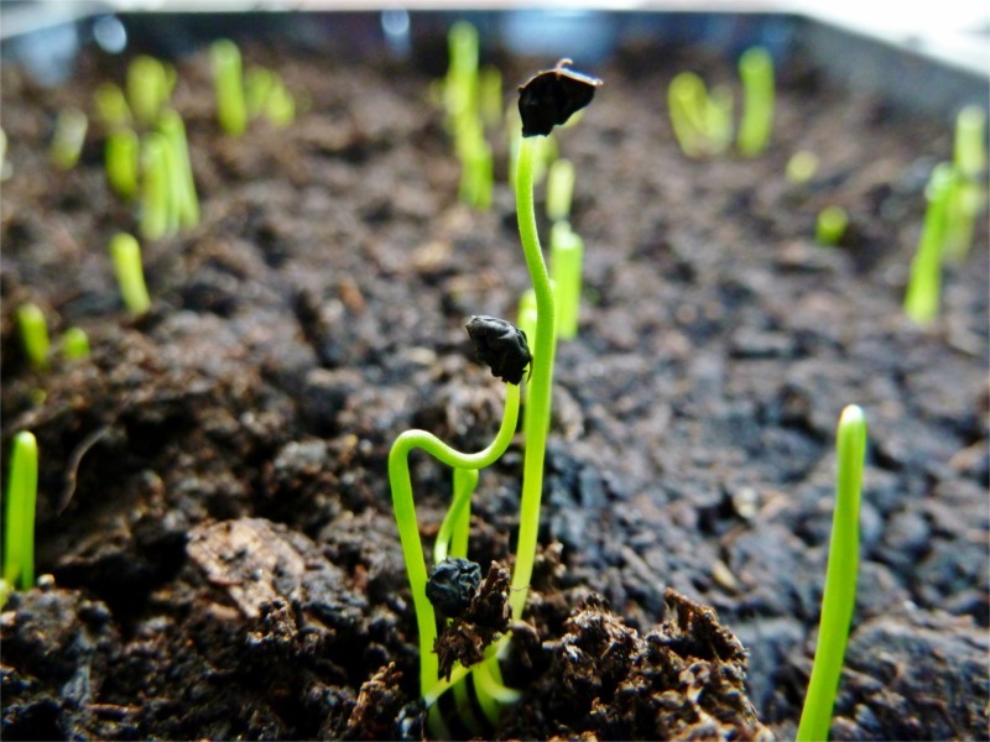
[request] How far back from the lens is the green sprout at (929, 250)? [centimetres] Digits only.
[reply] 14.2
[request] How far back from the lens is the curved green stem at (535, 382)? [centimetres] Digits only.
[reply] 7.9
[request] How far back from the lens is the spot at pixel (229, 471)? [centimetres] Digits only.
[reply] 10.5
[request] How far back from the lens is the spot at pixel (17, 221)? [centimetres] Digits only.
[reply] 15.0
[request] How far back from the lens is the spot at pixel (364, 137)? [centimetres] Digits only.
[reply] 18.3
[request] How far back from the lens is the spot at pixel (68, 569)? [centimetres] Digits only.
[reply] 9.8
